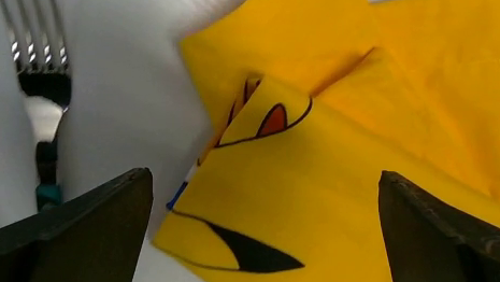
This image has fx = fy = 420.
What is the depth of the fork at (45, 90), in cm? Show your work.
Real span ≈ 2.2 cm
Edge pixels: (23, 95), (71, 86)
Span in pixels = √((71 - 23)² + (95 - 86)²) = 49 px
Depth = focal length × real span / span in pixels = 420 × 2.2 / 49 = 18.9 cm
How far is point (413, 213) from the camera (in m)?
0.11
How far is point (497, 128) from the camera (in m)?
0.28
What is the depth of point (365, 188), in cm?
22.9
